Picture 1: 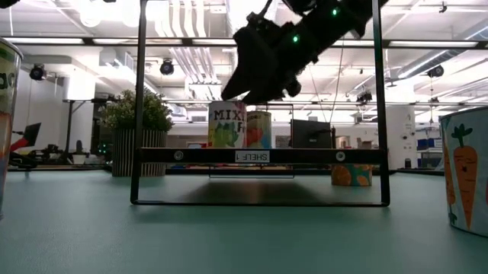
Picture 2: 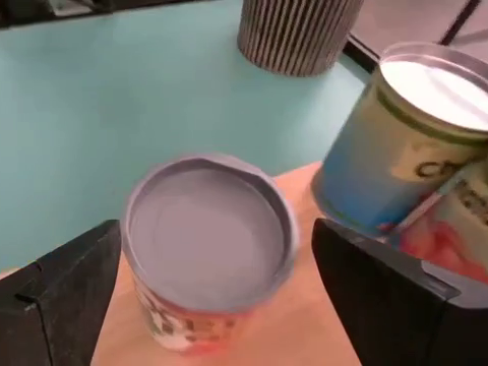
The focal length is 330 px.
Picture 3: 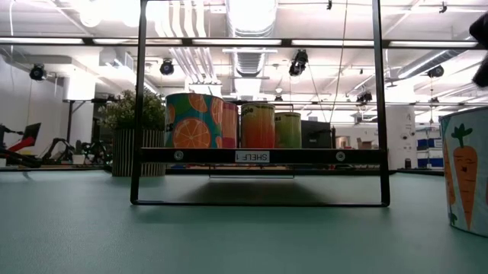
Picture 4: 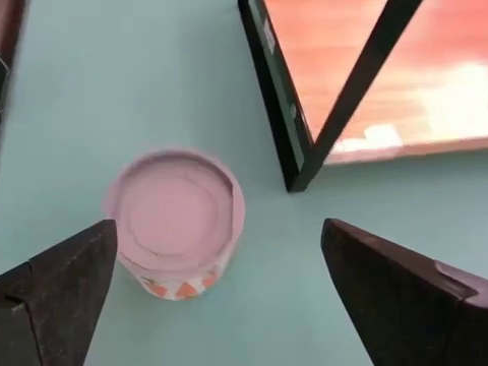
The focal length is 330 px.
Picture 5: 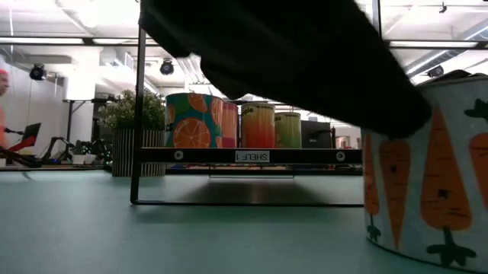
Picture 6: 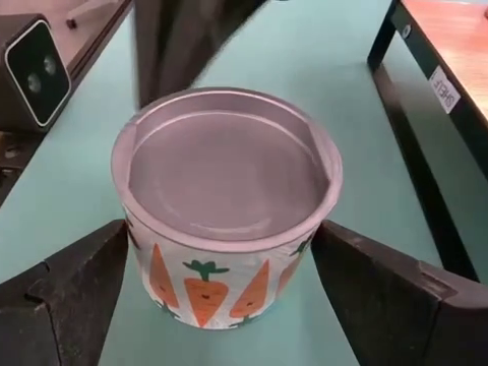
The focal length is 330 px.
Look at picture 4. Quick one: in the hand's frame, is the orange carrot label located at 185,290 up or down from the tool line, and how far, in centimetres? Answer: Down 4.4 cm
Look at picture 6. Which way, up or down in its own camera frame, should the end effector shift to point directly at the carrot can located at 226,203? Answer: Up
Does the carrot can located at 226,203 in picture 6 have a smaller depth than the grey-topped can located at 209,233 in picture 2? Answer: Yes
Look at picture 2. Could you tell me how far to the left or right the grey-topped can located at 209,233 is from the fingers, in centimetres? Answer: Left 0.6 cm
